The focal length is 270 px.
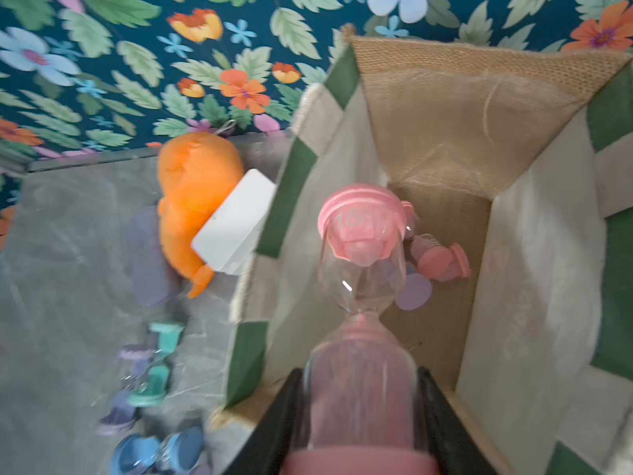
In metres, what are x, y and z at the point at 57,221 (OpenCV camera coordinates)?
(-0.513, -0.030, 0.598)

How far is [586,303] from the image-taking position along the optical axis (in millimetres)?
140

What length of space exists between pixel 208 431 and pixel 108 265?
333 millimetres

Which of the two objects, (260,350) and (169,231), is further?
(169,231)

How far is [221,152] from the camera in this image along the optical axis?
410mm

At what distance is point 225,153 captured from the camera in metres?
0.414

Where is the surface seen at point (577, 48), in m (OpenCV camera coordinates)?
(0.319, -0.216, 0.284)

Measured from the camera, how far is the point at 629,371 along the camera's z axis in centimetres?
10.8

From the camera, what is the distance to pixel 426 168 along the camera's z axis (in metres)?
0.331

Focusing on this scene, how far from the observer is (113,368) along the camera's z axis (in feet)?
1.554

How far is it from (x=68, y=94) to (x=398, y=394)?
607mm

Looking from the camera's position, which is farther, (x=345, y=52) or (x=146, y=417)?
(x=146, y=417)

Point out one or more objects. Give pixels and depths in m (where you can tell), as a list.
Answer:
- canvas bag [474,123]: 0.222 m
- pink hourglass [361,288]

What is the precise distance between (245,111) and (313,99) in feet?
0.990

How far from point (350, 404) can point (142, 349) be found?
45.5 cm

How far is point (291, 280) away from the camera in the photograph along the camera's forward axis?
0.672ft

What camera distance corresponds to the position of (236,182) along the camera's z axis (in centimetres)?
41.8

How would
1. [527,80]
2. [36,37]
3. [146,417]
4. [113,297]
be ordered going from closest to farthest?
[527,80], [36,37], [146,417], [113,297]
